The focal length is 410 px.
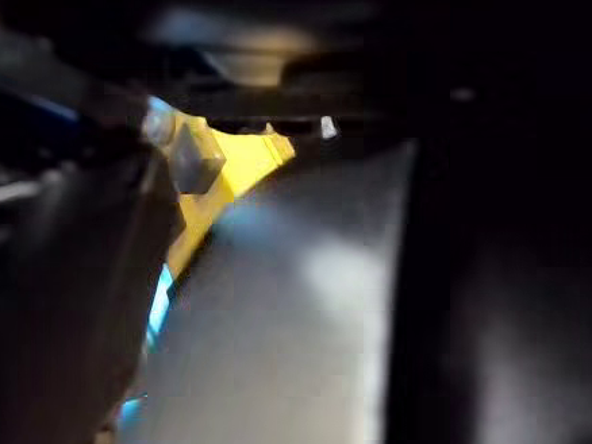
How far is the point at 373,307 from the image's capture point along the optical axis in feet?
0.249

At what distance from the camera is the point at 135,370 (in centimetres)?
8.7

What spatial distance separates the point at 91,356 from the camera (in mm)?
76

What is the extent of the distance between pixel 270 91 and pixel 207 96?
0.039 ft

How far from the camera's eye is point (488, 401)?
66mm

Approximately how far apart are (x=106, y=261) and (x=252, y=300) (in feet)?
0.100

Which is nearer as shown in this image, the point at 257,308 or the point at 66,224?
the point at 66,224

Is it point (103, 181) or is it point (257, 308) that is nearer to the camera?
point (103, 181)

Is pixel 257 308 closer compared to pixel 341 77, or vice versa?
pixel 341 77

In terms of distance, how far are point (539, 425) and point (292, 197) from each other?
0.068m

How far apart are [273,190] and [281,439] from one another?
6.2cm

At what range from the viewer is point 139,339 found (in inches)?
3.43

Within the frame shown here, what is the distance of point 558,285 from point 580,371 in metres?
0.013

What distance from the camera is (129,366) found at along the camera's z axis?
85 millimetres

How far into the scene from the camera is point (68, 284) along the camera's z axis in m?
0.069

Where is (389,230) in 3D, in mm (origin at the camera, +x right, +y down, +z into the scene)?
(19, 2, 84)

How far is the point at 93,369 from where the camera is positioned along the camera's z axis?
7.7 centimetres

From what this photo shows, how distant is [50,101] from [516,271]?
0.270ft

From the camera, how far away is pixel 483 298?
7.2cm

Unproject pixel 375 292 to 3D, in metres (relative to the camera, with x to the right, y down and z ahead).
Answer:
(0.015, 0.013, 0.077)

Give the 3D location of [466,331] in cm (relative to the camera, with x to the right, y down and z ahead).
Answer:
(2.9, 1.8, 7.0)
